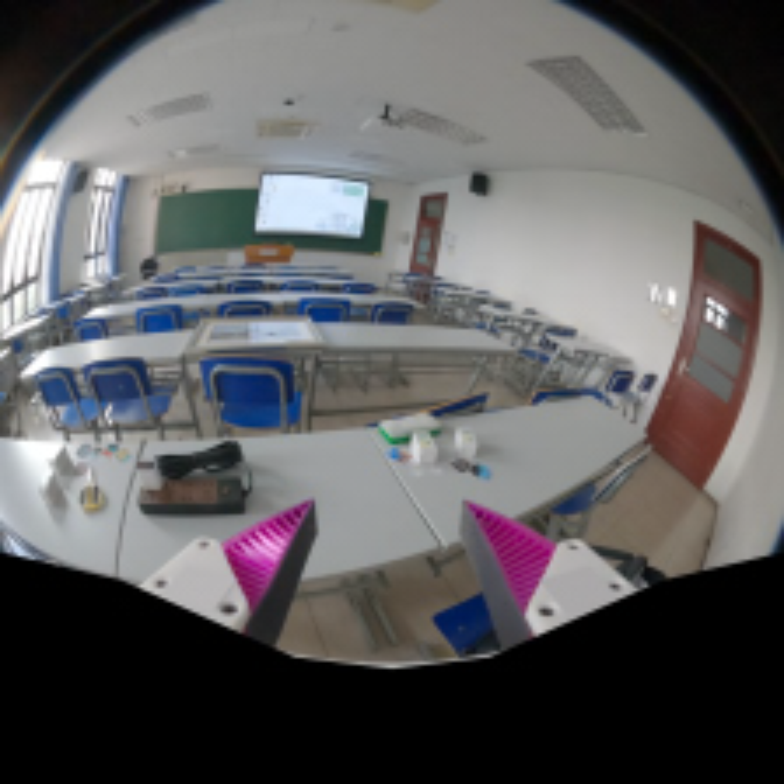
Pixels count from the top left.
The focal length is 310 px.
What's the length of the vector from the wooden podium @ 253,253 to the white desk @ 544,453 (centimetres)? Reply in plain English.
About 573.8 centimeters apart.

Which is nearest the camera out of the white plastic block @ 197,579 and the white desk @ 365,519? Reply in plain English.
The white plastic block sits closer.

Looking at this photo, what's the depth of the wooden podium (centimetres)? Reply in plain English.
Approximately 486.0 centimeters.

